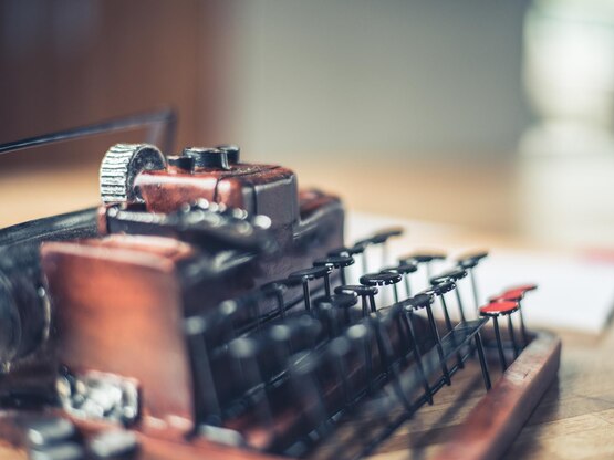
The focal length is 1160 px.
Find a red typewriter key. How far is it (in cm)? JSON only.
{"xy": [493, 315], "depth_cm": 19.8}
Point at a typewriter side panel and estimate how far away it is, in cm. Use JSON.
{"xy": [125, 321], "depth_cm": 17.3}
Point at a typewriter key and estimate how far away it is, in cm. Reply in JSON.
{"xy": [434, 330], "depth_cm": 19.5}
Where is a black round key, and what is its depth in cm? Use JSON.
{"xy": [423, 258], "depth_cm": 22.2}
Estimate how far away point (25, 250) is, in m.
0.188
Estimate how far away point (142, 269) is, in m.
0.170
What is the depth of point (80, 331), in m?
0.177
